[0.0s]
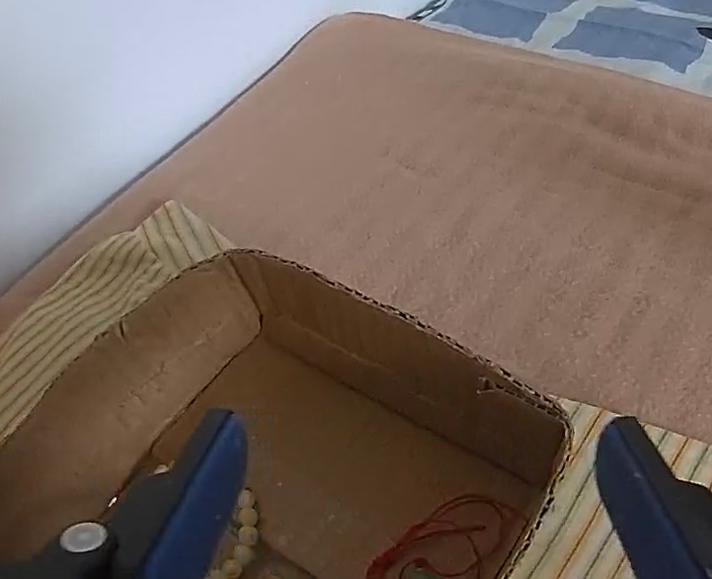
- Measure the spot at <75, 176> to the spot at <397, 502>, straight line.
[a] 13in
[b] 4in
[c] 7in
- a
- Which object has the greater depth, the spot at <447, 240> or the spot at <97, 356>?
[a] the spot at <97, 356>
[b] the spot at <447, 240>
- b
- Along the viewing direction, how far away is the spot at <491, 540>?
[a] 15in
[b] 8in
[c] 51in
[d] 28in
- b
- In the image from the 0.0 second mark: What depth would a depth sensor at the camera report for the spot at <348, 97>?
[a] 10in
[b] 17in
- b
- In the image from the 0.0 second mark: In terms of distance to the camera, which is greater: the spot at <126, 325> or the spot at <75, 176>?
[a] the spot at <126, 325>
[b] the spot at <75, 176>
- b
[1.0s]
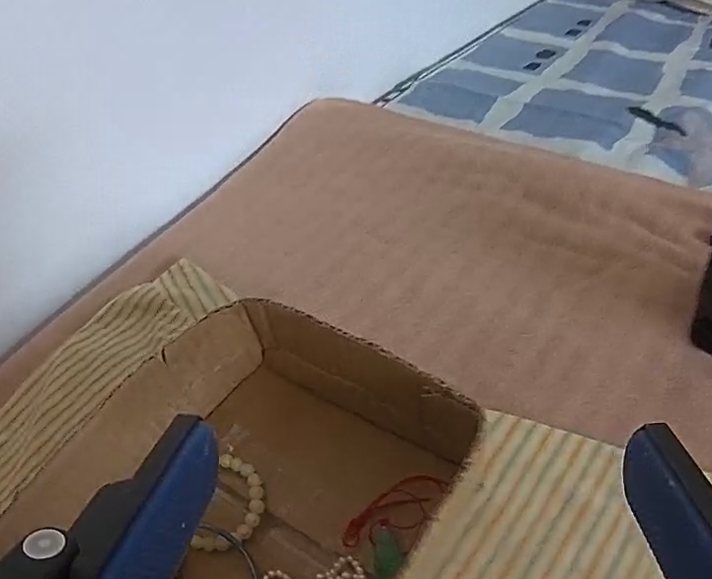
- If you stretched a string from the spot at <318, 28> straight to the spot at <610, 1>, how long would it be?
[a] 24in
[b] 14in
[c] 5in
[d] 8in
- a
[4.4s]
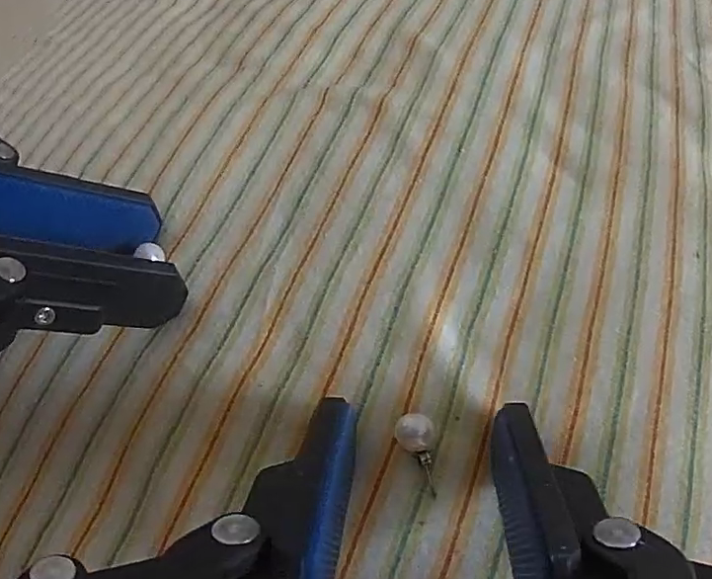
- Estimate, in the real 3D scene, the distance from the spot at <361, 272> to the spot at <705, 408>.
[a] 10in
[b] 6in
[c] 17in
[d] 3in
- d
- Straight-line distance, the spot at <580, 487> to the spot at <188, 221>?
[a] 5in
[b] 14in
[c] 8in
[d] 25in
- a
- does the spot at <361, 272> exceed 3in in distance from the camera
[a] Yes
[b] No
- a
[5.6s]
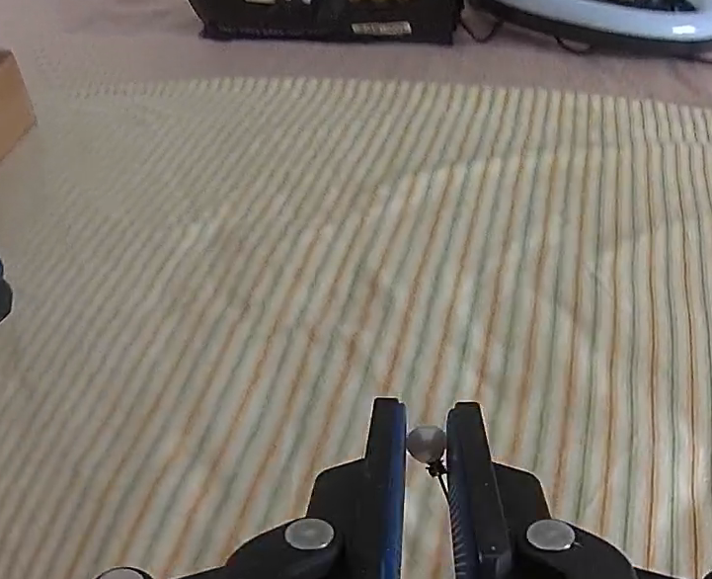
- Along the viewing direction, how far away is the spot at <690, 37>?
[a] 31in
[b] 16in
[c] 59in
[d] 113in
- b
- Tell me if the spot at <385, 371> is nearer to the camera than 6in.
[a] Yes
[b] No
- b
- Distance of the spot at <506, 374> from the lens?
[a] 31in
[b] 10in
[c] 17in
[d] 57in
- b
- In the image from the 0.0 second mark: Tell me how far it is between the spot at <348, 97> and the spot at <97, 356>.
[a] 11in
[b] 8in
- a
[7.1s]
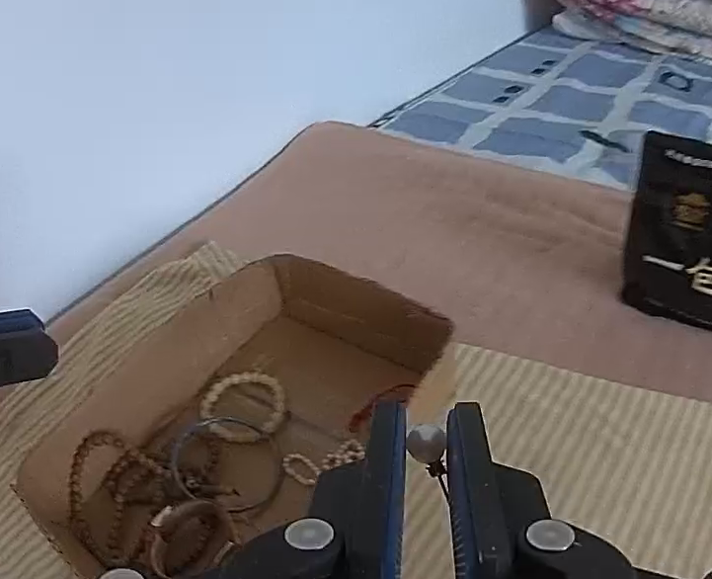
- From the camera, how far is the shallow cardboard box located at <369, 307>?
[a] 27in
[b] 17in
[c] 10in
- b
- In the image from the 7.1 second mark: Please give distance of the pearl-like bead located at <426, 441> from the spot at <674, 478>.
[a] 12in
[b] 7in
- a
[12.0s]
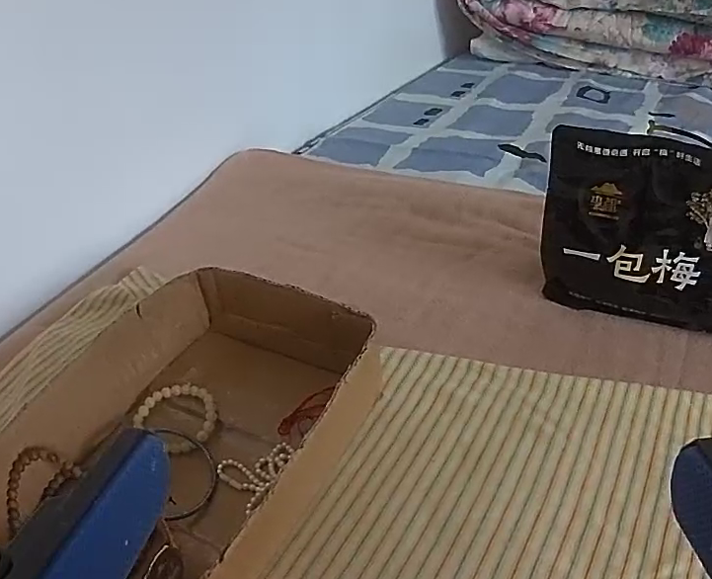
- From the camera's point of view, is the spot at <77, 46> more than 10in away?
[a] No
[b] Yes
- b
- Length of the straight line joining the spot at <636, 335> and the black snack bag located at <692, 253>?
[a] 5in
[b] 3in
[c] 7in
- b
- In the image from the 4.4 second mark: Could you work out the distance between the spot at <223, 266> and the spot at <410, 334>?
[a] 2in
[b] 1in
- a
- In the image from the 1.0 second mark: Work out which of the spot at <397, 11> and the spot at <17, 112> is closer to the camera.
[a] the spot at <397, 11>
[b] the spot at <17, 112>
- b
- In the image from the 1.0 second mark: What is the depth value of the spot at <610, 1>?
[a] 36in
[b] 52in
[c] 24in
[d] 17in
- a
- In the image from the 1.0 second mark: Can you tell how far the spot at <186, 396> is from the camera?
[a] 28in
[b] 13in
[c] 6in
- b
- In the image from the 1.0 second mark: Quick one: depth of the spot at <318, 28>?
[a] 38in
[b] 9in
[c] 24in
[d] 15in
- c
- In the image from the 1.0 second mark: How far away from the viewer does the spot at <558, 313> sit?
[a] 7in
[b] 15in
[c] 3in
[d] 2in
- b
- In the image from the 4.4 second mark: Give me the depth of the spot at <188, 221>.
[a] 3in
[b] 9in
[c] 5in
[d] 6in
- d
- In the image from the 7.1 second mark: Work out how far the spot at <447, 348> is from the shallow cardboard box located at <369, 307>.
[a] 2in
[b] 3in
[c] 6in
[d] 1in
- b
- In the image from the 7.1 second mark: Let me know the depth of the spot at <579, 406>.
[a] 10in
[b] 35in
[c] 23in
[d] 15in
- d
